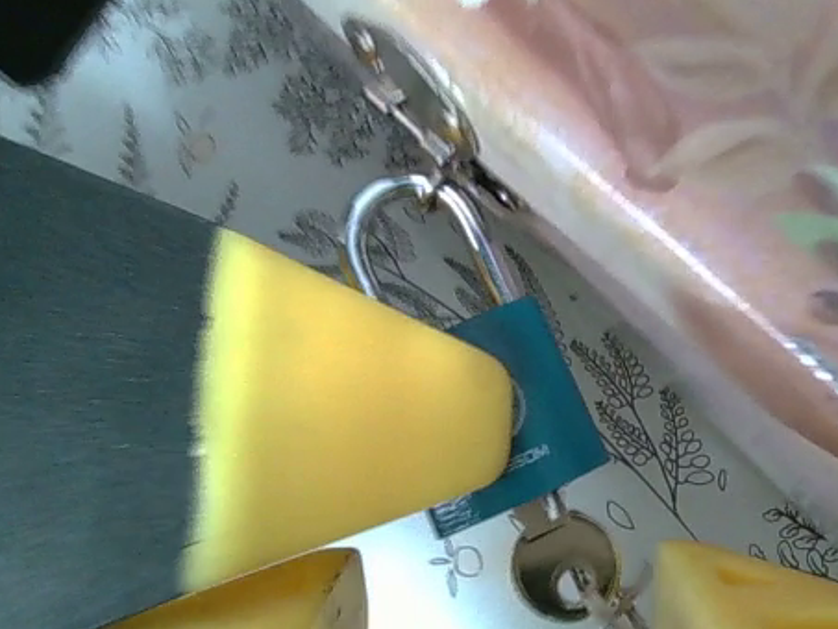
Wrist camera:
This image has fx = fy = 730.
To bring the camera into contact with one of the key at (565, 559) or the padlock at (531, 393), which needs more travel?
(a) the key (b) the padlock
(a) the key
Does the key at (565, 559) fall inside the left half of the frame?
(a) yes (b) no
(b) no
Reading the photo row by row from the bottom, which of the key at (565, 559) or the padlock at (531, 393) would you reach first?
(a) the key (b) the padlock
(a) the key
